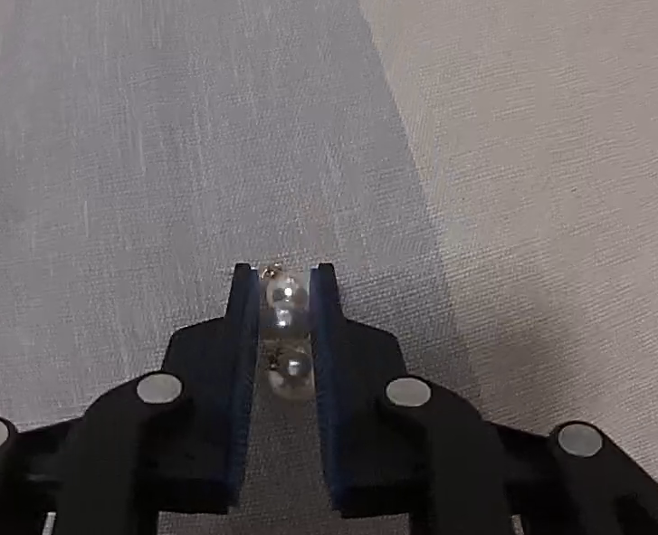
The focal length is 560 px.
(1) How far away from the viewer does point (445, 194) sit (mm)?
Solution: Somewhere near 146 millimeters.
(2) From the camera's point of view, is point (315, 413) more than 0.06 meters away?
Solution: yep
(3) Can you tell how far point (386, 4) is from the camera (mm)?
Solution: Its depth is about 164 millimeters.
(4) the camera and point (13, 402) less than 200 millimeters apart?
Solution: yep
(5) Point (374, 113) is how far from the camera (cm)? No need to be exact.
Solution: I'd say 15 centimeters.
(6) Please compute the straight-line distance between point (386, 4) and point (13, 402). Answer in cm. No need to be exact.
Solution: About 16 centimeters.
